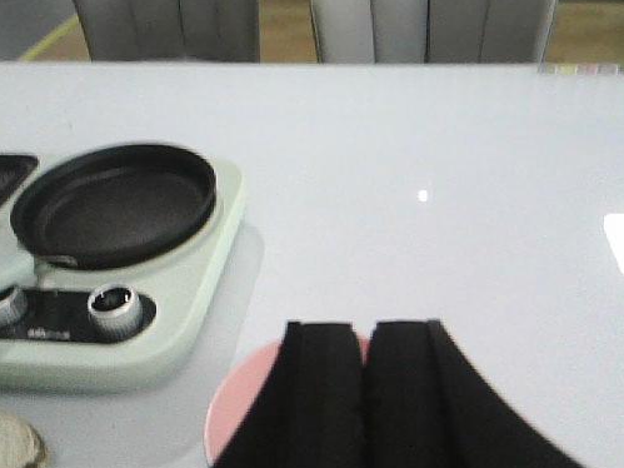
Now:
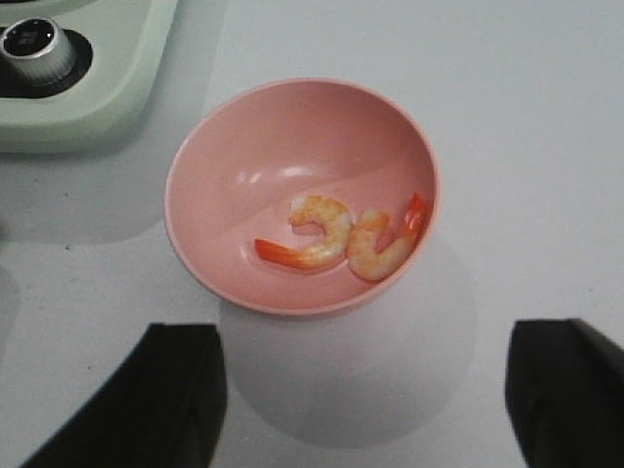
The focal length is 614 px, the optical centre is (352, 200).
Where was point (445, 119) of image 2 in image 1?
hidden
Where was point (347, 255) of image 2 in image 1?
out of view
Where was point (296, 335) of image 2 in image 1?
out of view
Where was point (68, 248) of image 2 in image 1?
out of view
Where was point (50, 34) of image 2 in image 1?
[128, 296]
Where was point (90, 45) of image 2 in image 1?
[155, 304]
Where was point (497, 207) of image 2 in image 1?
hidden
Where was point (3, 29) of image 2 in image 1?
[90, 293]
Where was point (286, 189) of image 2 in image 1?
hidden
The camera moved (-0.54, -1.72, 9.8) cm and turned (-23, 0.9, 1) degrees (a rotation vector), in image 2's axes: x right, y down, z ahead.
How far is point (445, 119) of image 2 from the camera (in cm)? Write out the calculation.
Match in image 1: hidden, so can't triangulate
Estimated depth ≈ 39.1 cm
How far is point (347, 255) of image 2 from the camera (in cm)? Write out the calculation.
Match in image 1: out of view, so can't triangulate
Estimated depth ≈ 33.3 cm
